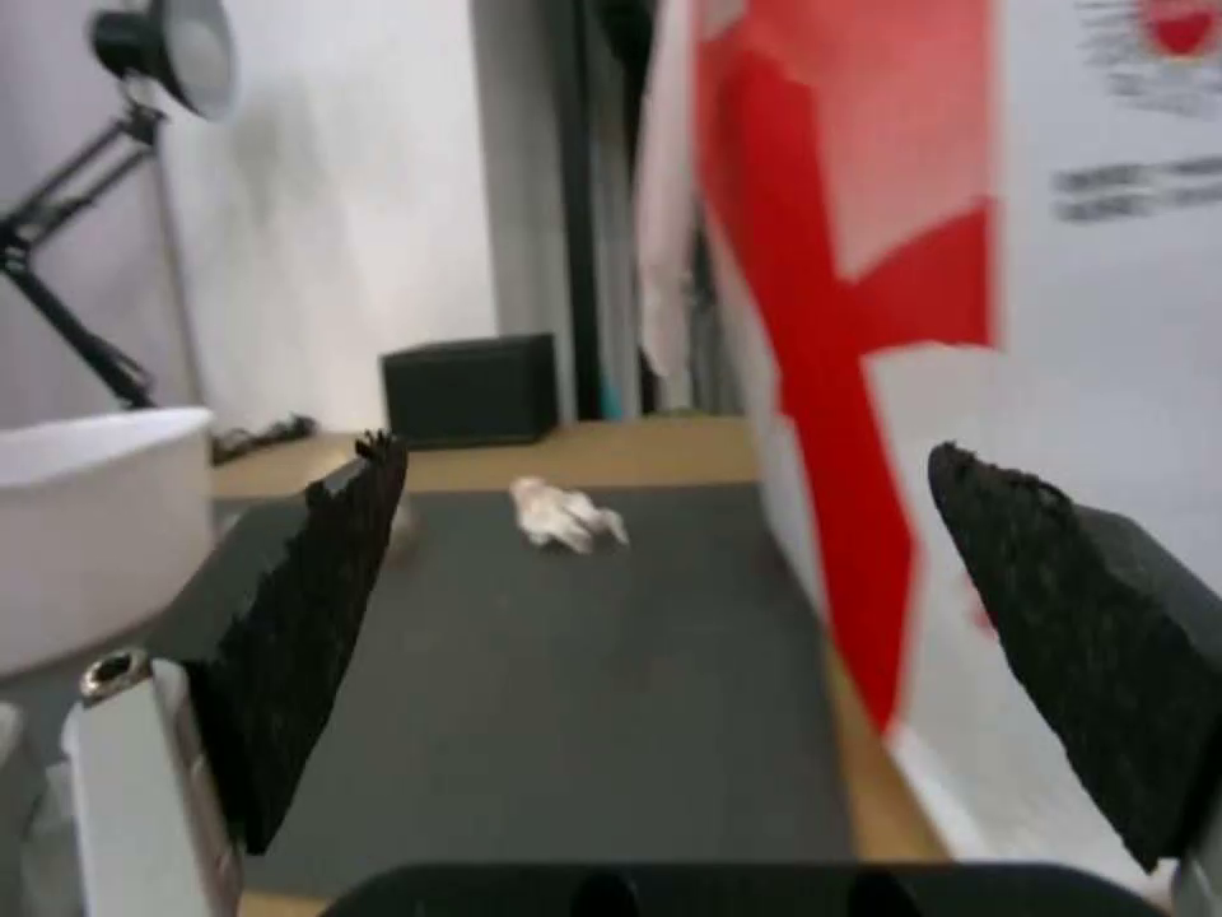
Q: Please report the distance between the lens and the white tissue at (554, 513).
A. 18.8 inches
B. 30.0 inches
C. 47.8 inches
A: A
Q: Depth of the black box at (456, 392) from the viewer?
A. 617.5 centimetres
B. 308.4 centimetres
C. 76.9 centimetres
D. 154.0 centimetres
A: C
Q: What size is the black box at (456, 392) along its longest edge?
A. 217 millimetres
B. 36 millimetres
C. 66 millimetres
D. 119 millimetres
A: A
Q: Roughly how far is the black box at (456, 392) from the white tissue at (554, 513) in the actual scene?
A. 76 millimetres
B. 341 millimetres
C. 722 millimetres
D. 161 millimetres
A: B
